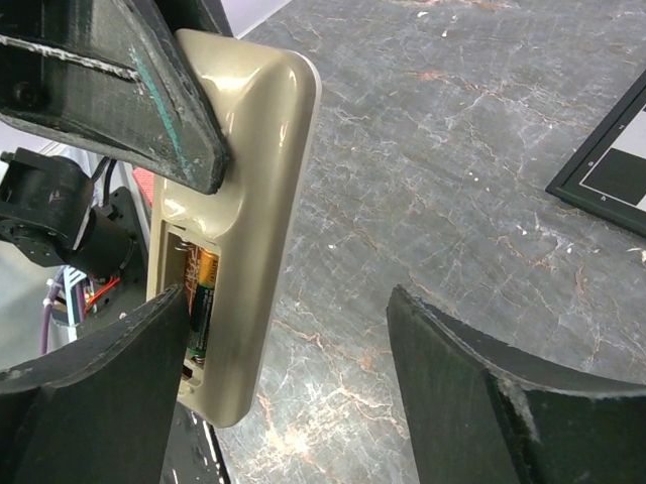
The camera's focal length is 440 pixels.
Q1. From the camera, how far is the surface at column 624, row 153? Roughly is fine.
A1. 312 mm

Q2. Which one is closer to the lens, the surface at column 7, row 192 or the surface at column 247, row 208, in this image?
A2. the surface at column 247, row 208

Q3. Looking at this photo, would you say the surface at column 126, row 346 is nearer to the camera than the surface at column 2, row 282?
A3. yes

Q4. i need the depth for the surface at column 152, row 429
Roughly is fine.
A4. 108 mm

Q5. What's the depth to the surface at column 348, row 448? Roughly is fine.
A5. 305 mm

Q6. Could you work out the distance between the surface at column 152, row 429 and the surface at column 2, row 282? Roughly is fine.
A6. 571 mm

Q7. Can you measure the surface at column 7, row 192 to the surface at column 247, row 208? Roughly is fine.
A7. 331 mm

